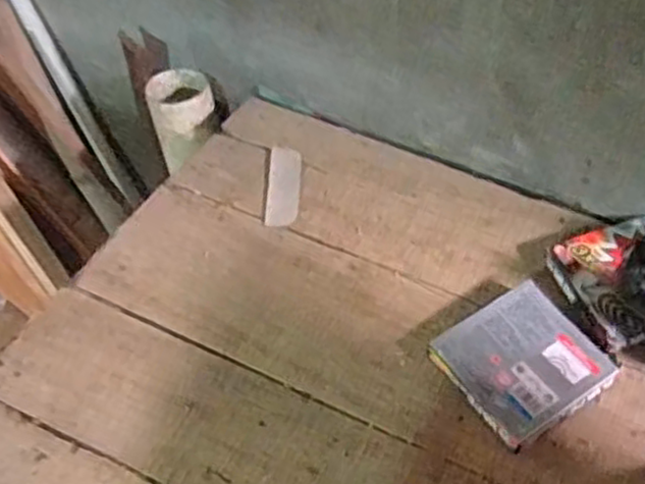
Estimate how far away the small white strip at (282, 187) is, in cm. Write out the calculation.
Endpoints: (287, 147), (279, 228)
Physical span ≈ 9.9 cm
Span in the image = √((287 - 279)² + (228 - 147)²) = 81 px
Focal length ≈ 730 px
Depth = focal length · physical span / span in the image = 730 · 9.9 / 81 = 89.2 cm
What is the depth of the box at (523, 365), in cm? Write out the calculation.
Endpoints: (478, 310), (570, 415)
Physical span ≈ 14.0 cm
Span in the image = √((570 - 478)² + (415 - 310)²) = 140 px
Depth = focal length · physical span / span in the image = 730 · 14.0 / 140 = 73.0 cm
